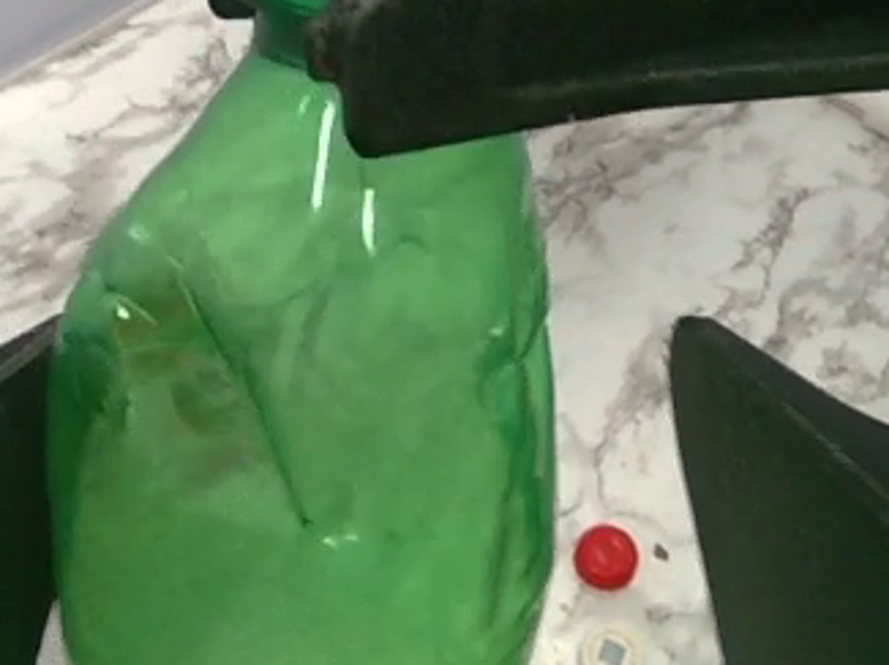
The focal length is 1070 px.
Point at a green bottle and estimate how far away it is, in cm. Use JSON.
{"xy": [304, 451], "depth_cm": 11.5}
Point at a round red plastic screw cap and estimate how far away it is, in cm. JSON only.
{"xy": [606, 557], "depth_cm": 54.0}
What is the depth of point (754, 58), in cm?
10.4
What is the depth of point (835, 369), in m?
0.64
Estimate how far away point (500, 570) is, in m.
0.12
